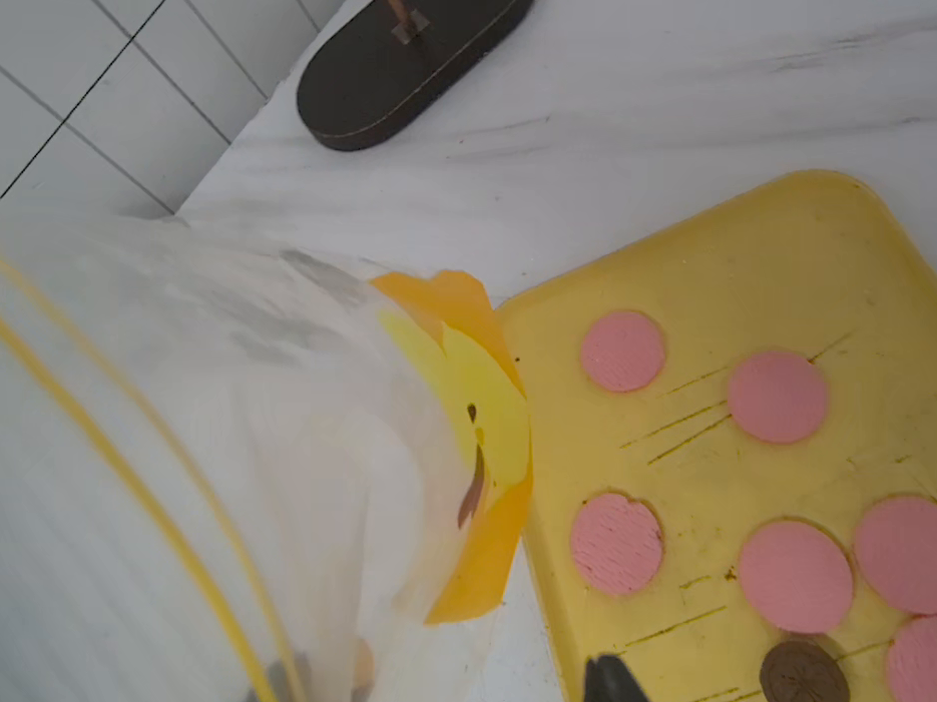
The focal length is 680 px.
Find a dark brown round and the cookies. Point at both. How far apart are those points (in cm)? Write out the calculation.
Dark brown round: pixel (805, 685), depth ≈ 27.2 cm
Cookies: pixel (796, 573), depth ≈ 29.0 cm
Difference in the image plane ≈ 3.6 cm
Depth difference = 29.0 - 27.2 = 1.8 cm
Distance = √(difference in the image plane² + depth difference²) = √(3.6² + 1.8²) = 4.0 cm
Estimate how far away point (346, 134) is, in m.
0.507
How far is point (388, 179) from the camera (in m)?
0.494
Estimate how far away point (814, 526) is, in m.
0.296
